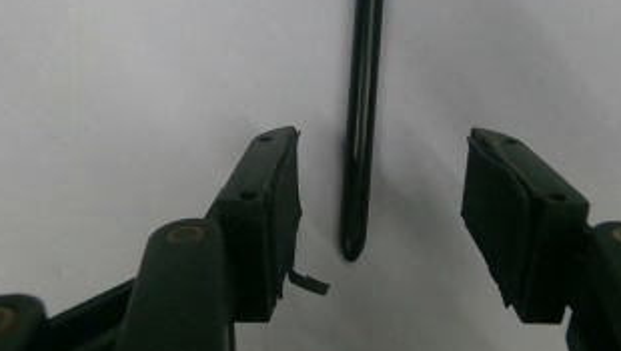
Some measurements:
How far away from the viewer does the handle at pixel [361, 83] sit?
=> Roughly 0.114 metres
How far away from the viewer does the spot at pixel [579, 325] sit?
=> Roughly 0.066 metres
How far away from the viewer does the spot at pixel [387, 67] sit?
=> Roughly 0.117 metres
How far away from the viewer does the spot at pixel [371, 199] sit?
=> Roughly 0.121 metres
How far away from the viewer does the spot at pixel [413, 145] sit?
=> Roughly 0.119 metres
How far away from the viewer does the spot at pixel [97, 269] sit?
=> Roughly 0.127 metres
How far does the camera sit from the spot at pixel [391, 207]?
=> Roughly 0.121 metres
